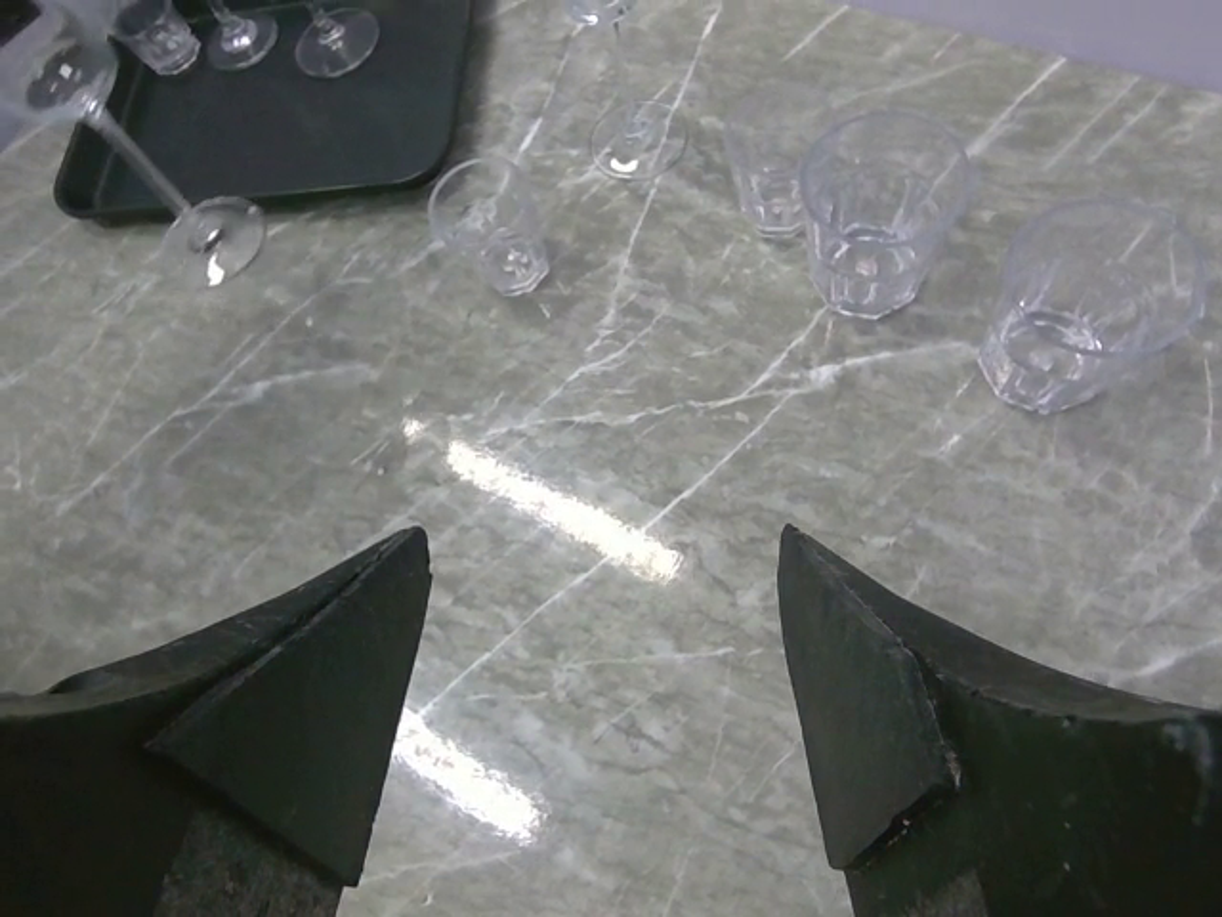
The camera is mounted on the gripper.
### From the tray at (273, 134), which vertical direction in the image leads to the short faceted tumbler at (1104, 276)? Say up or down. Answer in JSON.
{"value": "down"}

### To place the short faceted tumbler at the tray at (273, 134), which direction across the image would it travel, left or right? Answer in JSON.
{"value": "left"}

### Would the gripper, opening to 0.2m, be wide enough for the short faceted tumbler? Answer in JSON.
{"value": true}

